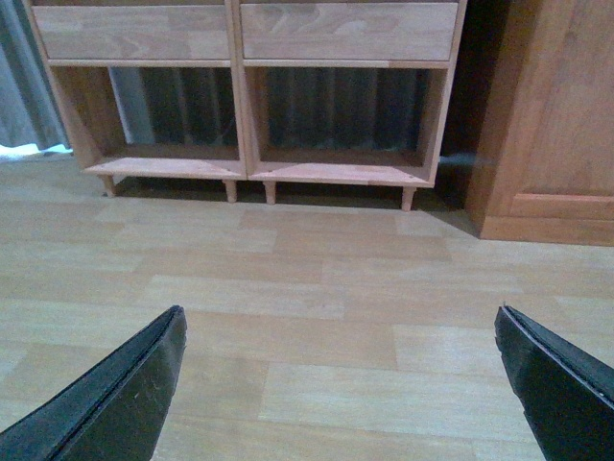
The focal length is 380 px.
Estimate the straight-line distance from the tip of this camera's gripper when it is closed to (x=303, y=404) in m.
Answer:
0.616

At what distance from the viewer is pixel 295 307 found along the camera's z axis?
86.1cm

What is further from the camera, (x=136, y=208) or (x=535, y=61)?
(x=136, y=208)

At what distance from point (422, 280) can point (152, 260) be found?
0.696 metres

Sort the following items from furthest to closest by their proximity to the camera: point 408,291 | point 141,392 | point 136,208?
point 136,208
point 408,291
point 141,392

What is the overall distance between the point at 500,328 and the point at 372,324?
29.23 inches

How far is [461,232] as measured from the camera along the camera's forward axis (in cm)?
110.7

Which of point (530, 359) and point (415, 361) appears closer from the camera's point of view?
point (530, 359)

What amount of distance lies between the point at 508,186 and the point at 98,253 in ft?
3.650

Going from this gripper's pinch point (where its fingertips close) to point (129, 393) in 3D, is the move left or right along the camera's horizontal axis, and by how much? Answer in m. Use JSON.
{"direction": "left", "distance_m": 0.043}

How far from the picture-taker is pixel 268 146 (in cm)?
143.3

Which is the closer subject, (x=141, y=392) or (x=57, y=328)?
(x=141, y=392)

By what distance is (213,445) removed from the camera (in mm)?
595

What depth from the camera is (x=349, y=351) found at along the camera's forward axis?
752 mm

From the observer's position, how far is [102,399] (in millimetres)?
68

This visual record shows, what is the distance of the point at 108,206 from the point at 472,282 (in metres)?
1.118

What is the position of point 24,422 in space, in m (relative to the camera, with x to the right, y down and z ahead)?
(-0.047, 0.031, 0.063)

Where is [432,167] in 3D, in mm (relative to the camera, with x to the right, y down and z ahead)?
(367, -196, 1117)

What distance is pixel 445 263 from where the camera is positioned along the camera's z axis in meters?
0.990

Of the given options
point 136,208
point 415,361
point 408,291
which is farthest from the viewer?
point 136,208

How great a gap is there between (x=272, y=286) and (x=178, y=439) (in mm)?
395

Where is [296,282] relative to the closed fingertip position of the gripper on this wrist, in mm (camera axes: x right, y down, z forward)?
(-32, 94, 830)

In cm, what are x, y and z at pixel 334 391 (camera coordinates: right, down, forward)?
(4.9, 27.9, 67.8)

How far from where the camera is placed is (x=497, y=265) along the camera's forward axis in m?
0.980

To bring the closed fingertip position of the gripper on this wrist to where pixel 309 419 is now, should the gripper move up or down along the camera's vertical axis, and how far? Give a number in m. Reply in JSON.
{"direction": "down", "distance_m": 0.285}

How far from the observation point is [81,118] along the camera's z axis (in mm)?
1222

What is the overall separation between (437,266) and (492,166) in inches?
12.08
